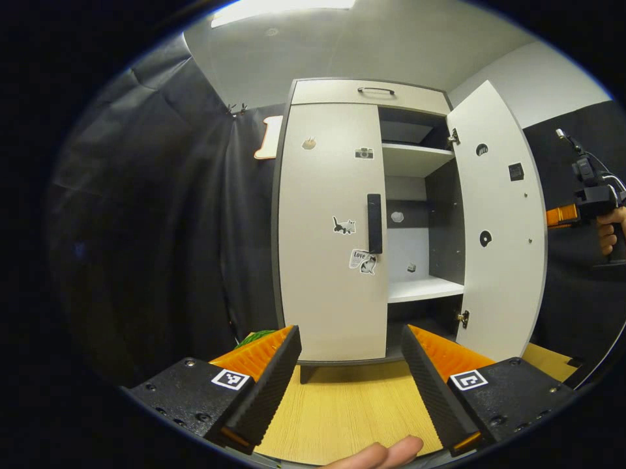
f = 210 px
When point (x=459, y=149) and point (x=203, y=122) are compared by camera distance, the farther is point (x=203, y=122).
Comparing point (x=253, y=357) with point (x=282, y=221), the nearer to the camera is point (x=253, y=357).
When point (x=512, y=281) and point (x=208, y=260) are compared by camera distance, the farther is point (x=208, y=260).
In camera coordinates, point (x=514, y=287) has a depth of 24.2 cm.
From point (x=253, y=357) to point (x=282, y=221) it is 37.3 cm.
